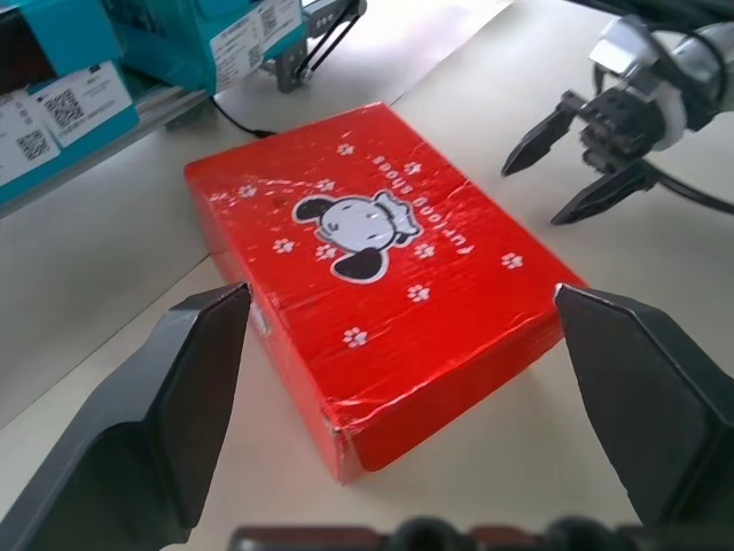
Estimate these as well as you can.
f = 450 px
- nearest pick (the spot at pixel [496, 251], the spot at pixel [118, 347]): The spot at pixel [496, 251]
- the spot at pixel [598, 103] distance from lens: 35 cm
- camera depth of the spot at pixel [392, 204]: 28 cm
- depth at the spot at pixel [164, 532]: 7 cm
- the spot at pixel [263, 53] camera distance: 38 cm
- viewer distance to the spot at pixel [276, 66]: 46 cm
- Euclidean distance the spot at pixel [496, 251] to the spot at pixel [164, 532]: 22 cm
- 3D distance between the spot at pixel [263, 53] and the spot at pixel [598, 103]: 28 cm
